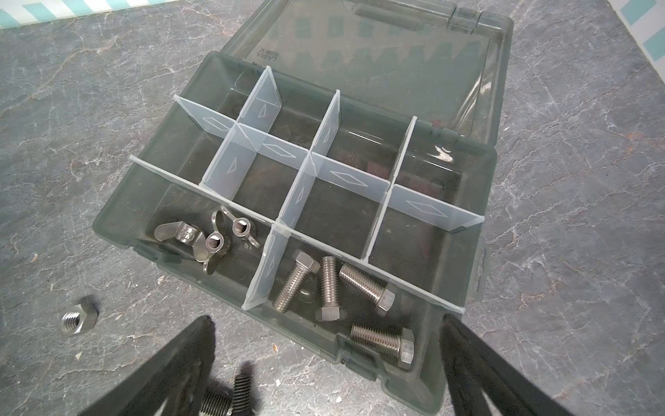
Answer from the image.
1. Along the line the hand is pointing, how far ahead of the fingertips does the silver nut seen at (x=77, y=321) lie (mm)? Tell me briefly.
Estimated 86 mm.
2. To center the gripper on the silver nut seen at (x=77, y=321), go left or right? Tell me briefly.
Going by the photo, left.
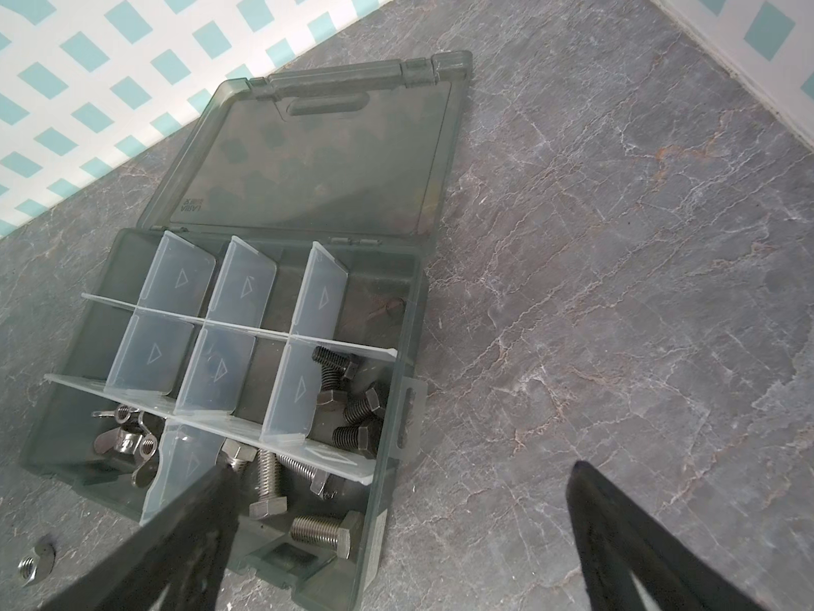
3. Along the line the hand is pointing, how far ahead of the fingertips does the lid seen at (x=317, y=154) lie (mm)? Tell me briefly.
Estimated 304 mm.
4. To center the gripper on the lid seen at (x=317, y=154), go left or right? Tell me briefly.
Going by the photo, left.
